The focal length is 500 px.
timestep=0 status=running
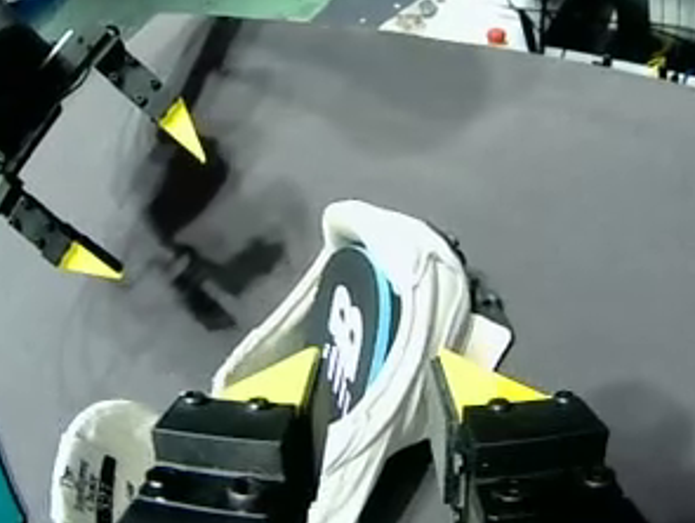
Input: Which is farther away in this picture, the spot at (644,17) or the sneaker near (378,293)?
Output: It's the spot at (644,17).
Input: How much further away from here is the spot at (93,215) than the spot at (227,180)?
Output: 0.09 m behind.
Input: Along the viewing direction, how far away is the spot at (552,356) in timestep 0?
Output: 0.26 m.
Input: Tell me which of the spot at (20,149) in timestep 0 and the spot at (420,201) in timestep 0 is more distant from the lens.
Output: The farther one is the spot at (420,201) in timestep 0.
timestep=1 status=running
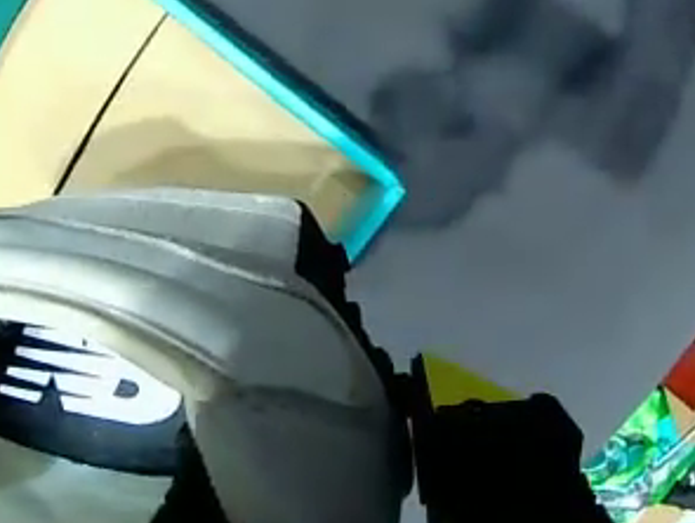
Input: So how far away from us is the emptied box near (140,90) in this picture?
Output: Roughly 0.36 m from the viewpoint.
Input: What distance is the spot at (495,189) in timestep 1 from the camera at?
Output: About 0.37 m.
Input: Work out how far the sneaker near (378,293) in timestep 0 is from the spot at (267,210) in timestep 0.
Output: They're about 0.21 m apart.
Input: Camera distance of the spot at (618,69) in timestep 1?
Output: 0.34 m from the camera.
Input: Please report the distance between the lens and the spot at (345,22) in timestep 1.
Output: About 0.35 m from the camera.
